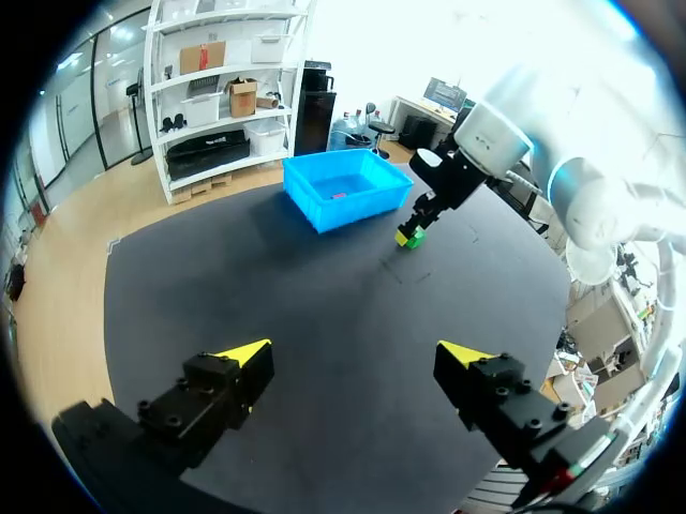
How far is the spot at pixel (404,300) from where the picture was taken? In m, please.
0.340 meters

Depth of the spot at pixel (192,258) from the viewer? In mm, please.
304 millimeters

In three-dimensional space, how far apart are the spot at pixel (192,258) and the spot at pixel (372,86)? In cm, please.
260.8 centimeters

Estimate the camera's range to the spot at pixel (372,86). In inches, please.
76.9 inches

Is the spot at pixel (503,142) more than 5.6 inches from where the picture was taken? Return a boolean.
true

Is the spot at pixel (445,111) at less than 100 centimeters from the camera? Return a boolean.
false

